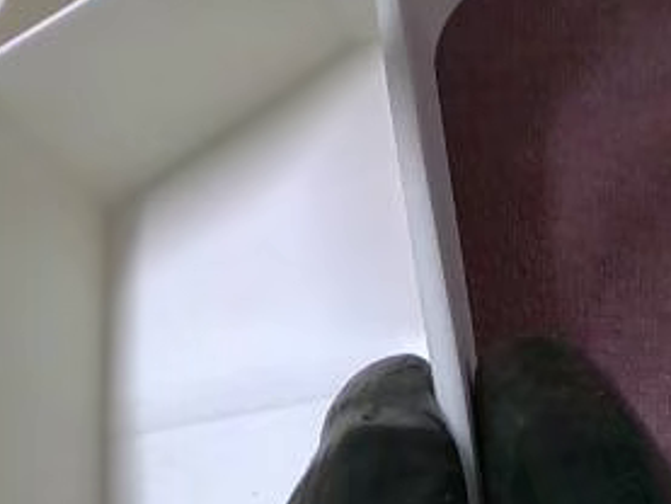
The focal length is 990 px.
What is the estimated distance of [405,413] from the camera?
0.248ft

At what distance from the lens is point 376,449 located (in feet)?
0.230

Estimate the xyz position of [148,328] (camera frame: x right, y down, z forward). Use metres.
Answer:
(-0.029, 0.012, 0.155)

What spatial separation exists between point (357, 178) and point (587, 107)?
0.048 meters

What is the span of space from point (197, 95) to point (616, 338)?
0.248 feet

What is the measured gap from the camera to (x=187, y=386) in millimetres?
147

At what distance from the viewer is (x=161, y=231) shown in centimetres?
16.3

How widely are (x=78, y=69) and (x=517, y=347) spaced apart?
9.3cm

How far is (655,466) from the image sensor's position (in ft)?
0.220

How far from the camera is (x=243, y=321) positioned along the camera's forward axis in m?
0.149

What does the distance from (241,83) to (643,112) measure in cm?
6.8

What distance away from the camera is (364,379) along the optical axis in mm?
87

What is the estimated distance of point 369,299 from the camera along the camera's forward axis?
139mm

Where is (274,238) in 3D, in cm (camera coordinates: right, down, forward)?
(-0.9, -0.2, 15.4)

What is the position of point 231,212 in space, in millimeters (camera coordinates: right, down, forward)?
(-16, -6, 159)

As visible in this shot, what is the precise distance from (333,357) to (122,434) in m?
0.035

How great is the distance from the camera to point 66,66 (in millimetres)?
151
